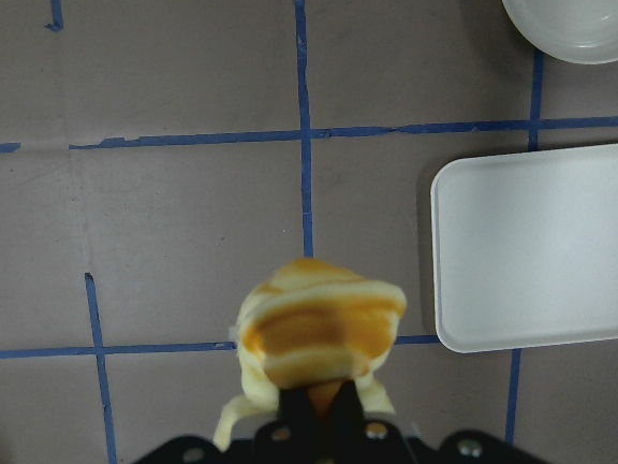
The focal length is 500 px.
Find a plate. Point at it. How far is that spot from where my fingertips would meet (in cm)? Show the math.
Where the fingertips would meet: at (313, 391), depth ≈ 16.0 cm
Plate: at (526, 222), depth ≈ 53.9 cm
Forward = object depth - fingertip depth = 53.9 - 16.0 = 37.9 cm
Right of the fingertips ≈ 25.8 cm
Down from the fingertips ≈ -4.6 cm
Distance = √(forward² + right² + down²) = √(37.9² + 25.8² + (-4.6)²) = 46.1 cm
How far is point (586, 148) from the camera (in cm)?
51.5
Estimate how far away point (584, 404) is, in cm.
59.0
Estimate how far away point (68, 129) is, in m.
0.52
